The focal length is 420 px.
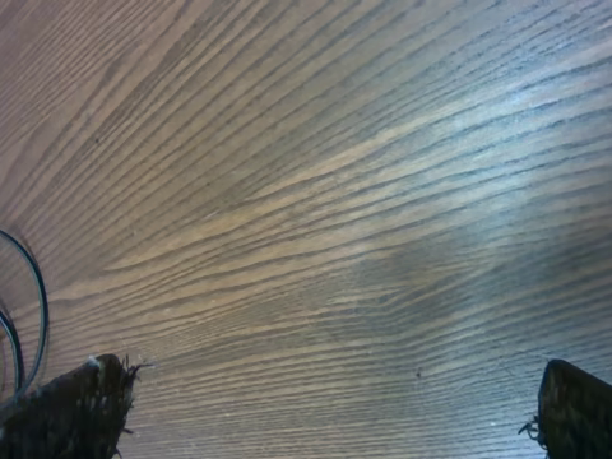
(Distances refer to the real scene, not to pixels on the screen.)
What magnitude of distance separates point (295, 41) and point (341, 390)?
0.595 feet

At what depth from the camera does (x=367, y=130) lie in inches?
7.63

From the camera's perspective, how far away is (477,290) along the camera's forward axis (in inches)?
6.93

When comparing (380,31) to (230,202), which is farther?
(230,202)

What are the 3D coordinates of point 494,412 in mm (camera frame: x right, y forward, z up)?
(84, 178, -82)

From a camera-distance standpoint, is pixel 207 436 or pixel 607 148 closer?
pixel 607 148

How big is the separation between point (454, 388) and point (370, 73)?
0.151m

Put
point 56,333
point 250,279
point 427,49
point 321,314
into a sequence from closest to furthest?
point 427,49 → point 321,314 → point 250,279 → point 56,333

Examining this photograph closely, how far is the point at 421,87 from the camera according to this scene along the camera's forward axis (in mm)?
179

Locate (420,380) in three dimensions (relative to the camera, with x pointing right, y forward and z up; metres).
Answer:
(0.055, 0.194, -0.073)

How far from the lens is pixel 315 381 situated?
225 mm

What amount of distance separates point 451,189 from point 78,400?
0.500 ft

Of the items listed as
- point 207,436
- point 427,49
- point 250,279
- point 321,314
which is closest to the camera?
point 427,49

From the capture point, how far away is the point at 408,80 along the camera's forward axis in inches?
7.15

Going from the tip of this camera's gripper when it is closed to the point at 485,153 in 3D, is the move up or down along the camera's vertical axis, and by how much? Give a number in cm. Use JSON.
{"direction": "up", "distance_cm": 6.6}

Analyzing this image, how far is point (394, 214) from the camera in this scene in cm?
19.2

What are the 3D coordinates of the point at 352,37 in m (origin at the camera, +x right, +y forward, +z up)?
(0.022, 0.193, 0.090)

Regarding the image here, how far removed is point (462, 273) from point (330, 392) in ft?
0.319

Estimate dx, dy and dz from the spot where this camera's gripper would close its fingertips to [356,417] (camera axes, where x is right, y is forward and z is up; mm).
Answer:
(19, 120, -64)

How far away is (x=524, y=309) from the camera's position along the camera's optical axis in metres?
0.167

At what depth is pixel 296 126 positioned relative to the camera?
21.3cm

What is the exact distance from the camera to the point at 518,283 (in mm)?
167

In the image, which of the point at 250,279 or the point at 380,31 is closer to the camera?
the point at 380,31

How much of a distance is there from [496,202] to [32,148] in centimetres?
33.7

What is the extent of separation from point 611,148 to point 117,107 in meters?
0.277

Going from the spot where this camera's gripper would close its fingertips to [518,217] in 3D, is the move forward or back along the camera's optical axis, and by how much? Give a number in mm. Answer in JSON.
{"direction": "forward", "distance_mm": 70}

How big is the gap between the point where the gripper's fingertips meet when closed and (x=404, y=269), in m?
0.106
